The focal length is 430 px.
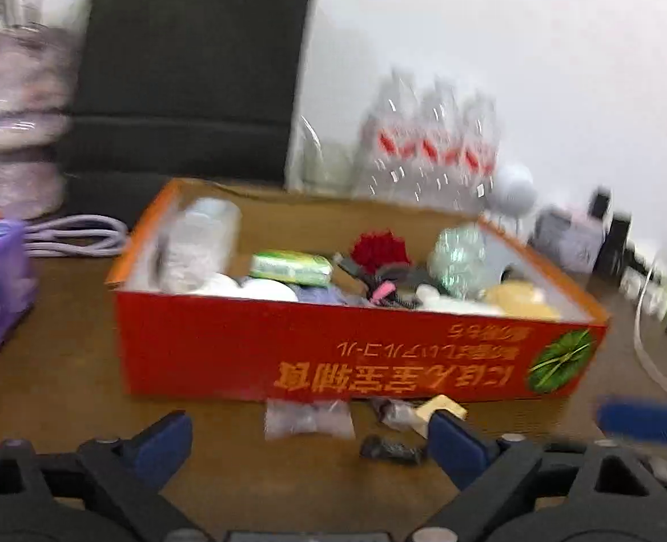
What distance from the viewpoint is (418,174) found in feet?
1.825

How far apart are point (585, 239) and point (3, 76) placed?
0.849 m

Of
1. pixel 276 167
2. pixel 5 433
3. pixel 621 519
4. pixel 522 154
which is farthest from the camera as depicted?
pixel 522 154

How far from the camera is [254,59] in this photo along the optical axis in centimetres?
40.5

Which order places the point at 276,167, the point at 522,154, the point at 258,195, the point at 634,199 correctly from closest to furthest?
the point at 258,195 → the point at 276,167 → the point at 522,154 → the point at 634,199

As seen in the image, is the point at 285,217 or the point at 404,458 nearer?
the point at 404,458

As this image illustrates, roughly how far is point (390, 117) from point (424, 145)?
2.27 inches

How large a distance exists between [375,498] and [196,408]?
0.109 m

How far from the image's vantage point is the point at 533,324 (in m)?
0.244

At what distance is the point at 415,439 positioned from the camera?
230 millimetres

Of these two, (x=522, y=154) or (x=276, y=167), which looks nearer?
(x=276, y=167)

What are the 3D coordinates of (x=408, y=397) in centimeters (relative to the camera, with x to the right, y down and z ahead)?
(4.7, 7.7, 25.2)

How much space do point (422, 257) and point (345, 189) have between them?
6.41 inches

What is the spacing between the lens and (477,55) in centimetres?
54.5

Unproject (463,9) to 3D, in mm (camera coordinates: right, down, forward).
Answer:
(190, -381, 512)

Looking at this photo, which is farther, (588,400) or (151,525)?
(588,400)

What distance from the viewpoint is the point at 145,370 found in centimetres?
20.9

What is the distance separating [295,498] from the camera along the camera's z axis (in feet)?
0.589

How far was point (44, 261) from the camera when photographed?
34.1 cm

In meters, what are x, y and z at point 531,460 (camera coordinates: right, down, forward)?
(0.044, 0.040, 0.080)

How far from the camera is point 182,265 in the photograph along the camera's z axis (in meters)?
0.304

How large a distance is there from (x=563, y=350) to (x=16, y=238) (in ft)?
1.282

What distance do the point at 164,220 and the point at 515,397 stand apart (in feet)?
0.965
